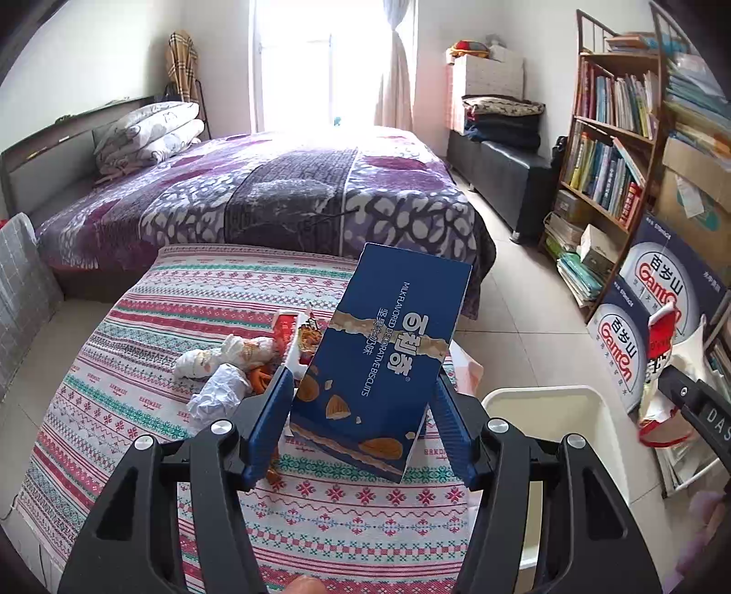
Edge to edge, the long blue cardboard biscuit box @ <366, 388> spans 5.1 centimetres.
Between the purple patterned blanket @ <336, 190> and the long blue cardboard biscuit box @ <366, 388>, the distance is 50.8 centimetres.
The long blue cardboard biscuit box @ <366, 388> sits 10.9 centimetres from the camera.
